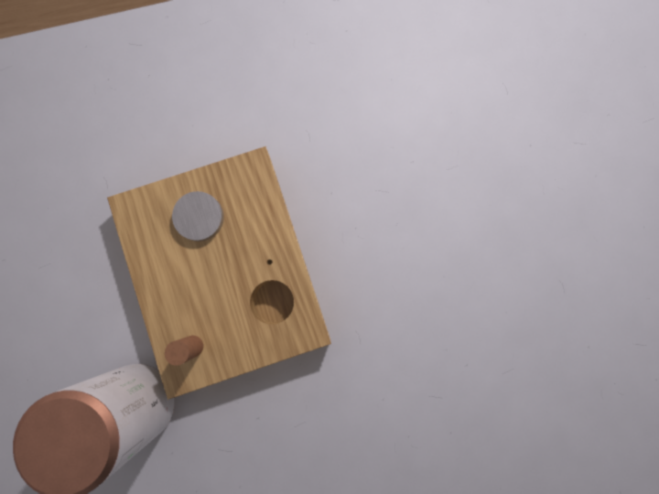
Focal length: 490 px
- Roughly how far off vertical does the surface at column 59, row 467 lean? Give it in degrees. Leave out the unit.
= 90
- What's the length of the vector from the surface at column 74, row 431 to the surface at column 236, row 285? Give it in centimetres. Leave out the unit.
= 15
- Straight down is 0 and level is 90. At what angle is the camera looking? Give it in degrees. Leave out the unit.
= 5
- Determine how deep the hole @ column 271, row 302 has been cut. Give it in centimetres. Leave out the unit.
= 3
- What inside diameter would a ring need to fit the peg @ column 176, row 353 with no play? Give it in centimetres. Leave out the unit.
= 2
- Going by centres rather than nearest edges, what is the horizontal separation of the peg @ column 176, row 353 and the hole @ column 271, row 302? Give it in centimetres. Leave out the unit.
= 7
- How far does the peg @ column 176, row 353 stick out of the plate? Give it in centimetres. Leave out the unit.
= 4
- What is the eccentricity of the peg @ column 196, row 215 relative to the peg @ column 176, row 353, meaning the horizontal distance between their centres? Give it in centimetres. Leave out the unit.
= 10
